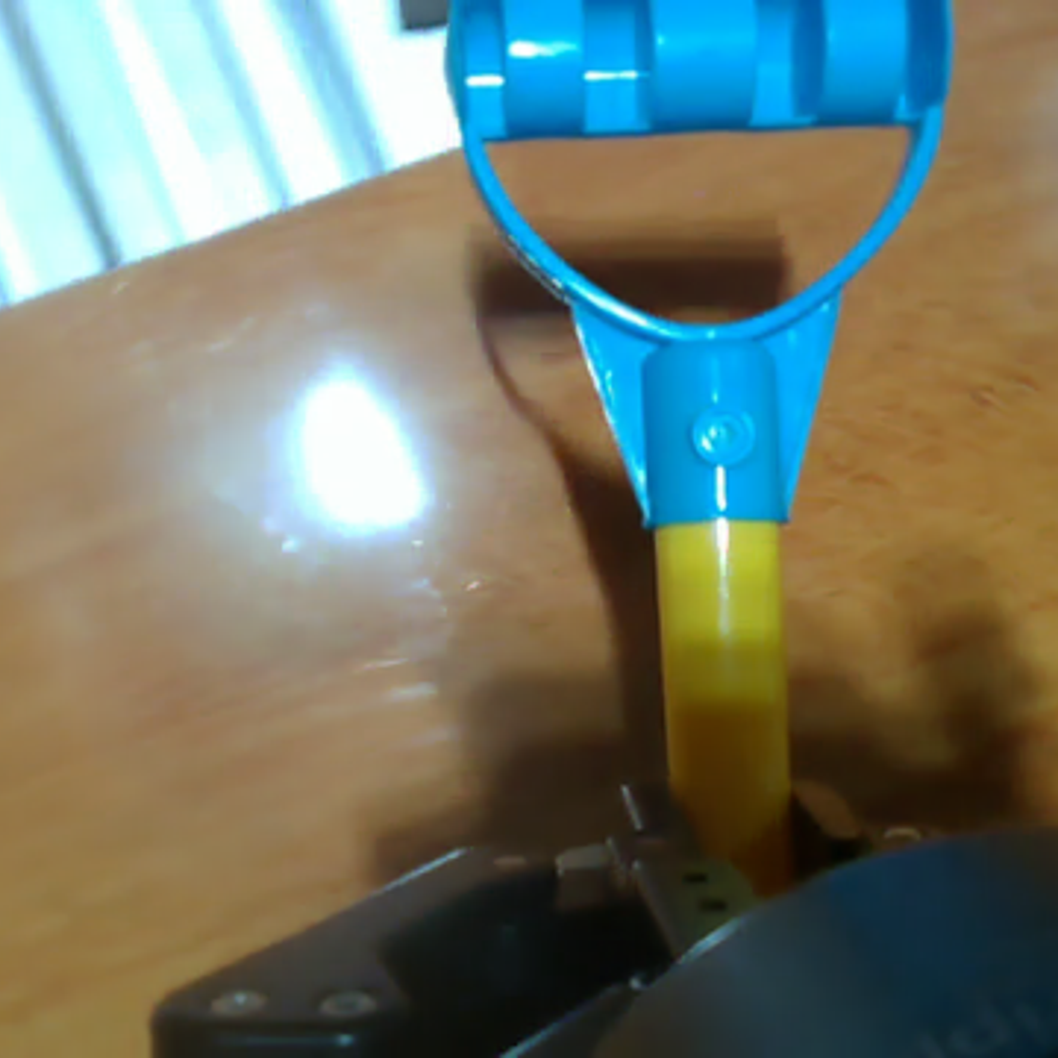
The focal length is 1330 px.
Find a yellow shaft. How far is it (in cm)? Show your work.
Position in the image: (718, 556)
Opposite edges: (666, 710), (786, 705)
Span in pixels = √((786 - 666)² + (710 - 705)²) = 120 px
Actual span ≈ 1.5 cm
Depth = focal length · actual span / span in pixels = 1330 · 1.5 / 120 = 16.6 cm
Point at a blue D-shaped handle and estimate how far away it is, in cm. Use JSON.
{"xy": [718, 451], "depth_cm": 16.9}
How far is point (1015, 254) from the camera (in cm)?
34.7
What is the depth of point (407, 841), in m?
0.332
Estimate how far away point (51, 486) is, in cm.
32.7
